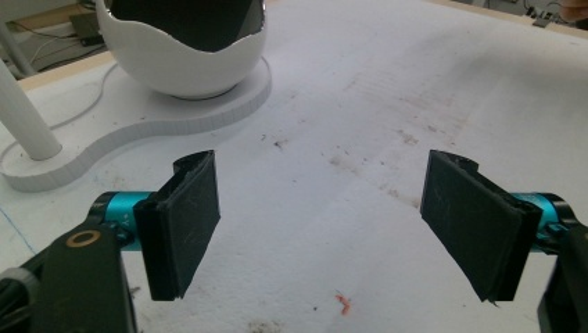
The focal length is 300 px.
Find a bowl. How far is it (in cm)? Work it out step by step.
Location: (185, 31)
Endpoints: (110, 49), (261, 49)
Span in the image = 261 - 110 = 151 px
Actual span ≈ 11.7 cm
Depth = focal length × actual span / span in the image = 300 × 11.7 / 151 = 23.2 cm
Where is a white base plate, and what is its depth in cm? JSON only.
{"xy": [135, 114], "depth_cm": 25.8}
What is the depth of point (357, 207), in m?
0.21
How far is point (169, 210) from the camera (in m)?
0.07
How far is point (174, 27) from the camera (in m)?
0.24
